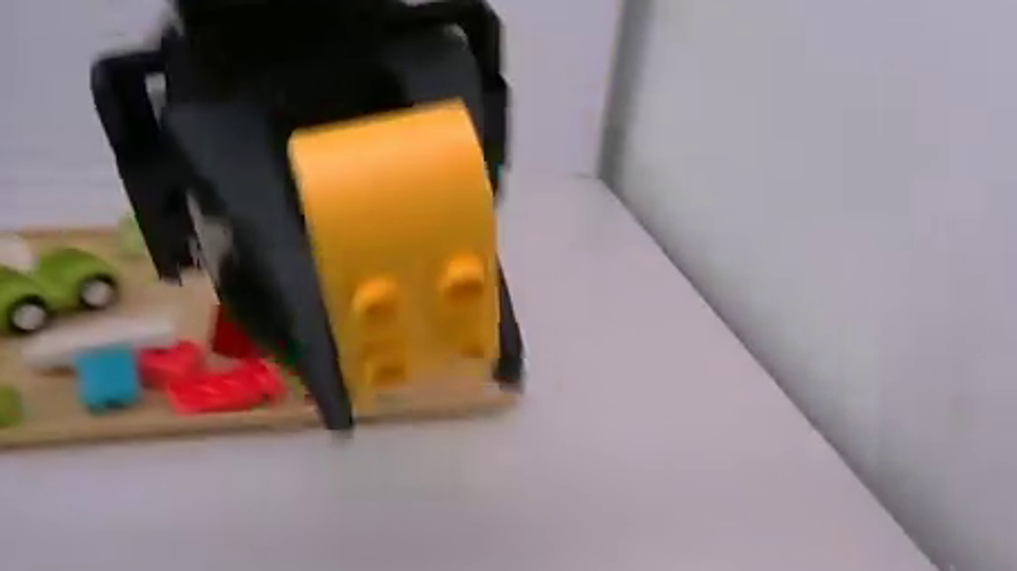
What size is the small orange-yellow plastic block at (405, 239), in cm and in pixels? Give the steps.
Actual size ~ 5.2 cm
Opposite edges: (377, 118), (439, 379)
Size in pixels = sqrt((439 - 377)**2 + (379 - 118)**2) = 268 px
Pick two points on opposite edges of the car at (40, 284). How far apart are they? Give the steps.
Actual size ~ 4.2 cm
Opposite edges: (36, 263), (48, 322)
Size in pixels = sqrt((48 - 36)**2 + (322 - 263)**2) = 60 px
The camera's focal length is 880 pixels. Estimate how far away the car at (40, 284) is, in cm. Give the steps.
Depth = focal length * actual size / size in pixels = 880 * 4.2 / 60 = 61.6 cm
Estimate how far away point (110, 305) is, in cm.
61.9
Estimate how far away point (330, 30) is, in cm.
21.6
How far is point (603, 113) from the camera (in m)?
0.932
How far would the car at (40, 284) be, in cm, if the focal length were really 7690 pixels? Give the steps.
Depth = focal length * actual size / size in pixels = 7690 * 4.2 / 60 = 538.3 cm
